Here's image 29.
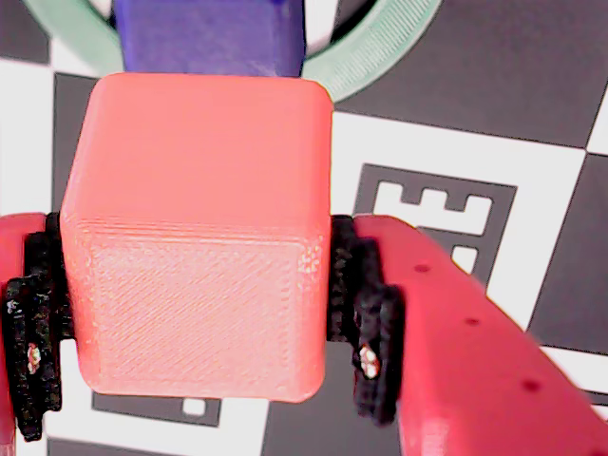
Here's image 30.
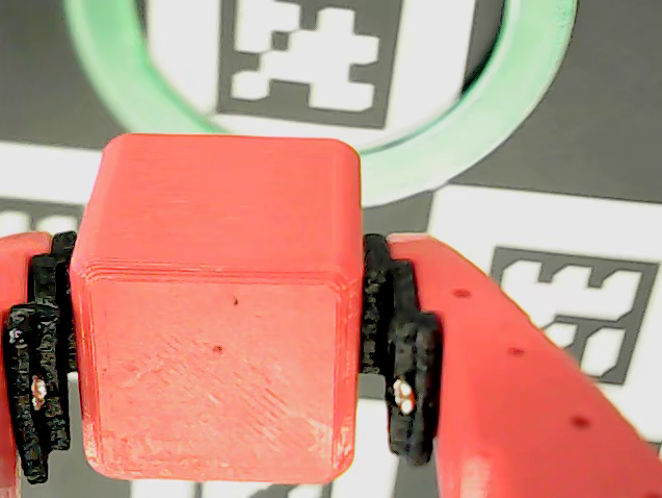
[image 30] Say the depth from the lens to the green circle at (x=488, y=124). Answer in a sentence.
The distance from the camera to the green circle at (x=488, y=124) is 0.270 metres.
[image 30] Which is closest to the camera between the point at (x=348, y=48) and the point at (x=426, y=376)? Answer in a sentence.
Of the point at (x=348, y=48) and the point at (x=426, y=376), the shallower in depth is the point at (x=426, y=376).
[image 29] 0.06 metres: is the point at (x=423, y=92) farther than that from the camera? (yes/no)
yes
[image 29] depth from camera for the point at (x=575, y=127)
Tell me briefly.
The point at (x=575, y=127) is at a depth of 0.122 metres.
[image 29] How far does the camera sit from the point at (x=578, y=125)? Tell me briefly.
The point at (x=578, y=125) sits 0.122 metres from the camera.
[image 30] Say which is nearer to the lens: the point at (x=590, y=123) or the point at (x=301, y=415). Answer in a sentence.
When the point at (x=590, y=123) and the point at (x=301, y=415) are compared by distance to the camera, the closer is the point at (x=301, y=415).
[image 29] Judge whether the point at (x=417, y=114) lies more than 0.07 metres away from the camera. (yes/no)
yes
